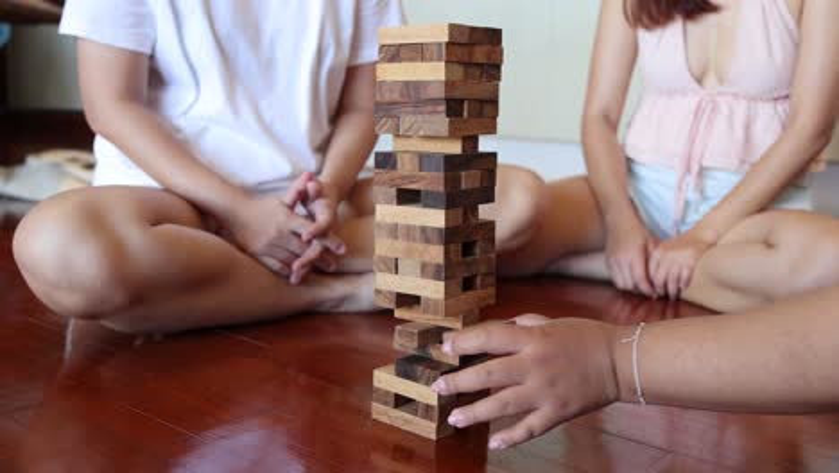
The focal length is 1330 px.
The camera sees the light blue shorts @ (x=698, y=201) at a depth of 1.71 meters.
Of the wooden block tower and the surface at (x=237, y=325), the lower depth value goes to the wooden block tower.
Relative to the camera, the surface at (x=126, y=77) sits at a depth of 1.48 meters.
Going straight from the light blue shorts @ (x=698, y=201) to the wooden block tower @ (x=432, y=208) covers 0.69 meters.
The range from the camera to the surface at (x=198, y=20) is 1.50 meters.
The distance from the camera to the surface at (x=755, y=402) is 1.02 meters.
